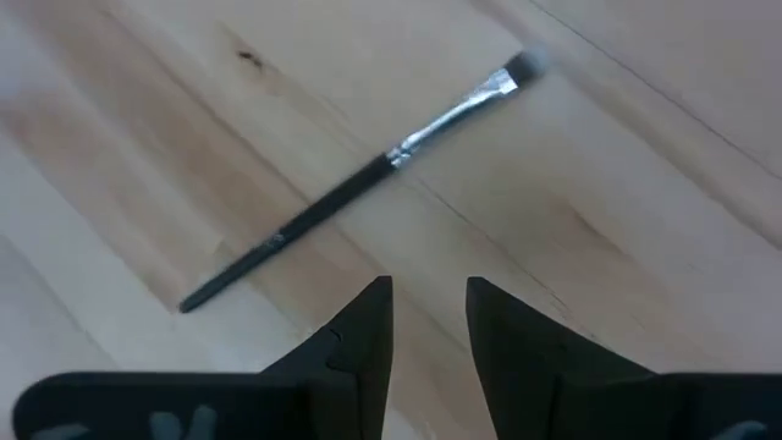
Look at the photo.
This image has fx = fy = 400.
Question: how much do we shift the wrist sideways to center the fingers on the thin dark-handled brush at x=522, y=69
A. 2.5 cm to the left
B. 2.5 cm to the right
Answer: B

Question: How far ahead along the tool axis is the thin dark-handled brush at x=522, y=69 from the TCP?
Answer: 2.1 cm

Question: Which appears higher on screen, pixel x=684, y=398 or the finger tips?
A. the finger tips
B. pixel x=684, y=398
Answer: A

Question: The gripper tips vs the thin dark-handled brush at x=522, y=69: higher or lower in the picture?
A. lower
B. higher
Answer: A

